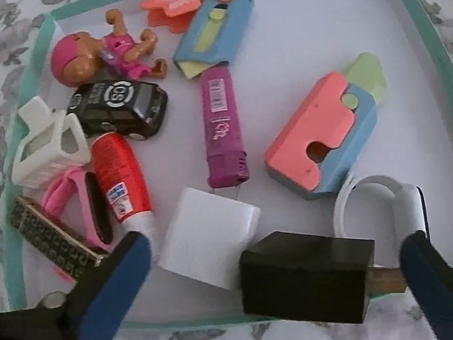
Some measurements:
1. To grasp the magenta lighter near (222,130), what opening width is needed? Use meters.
0.018
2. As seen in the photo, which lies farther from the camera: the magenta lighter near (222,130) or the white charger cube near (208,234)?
magenta lighter
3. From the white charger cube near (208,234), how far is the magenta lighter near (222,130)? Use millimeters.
54
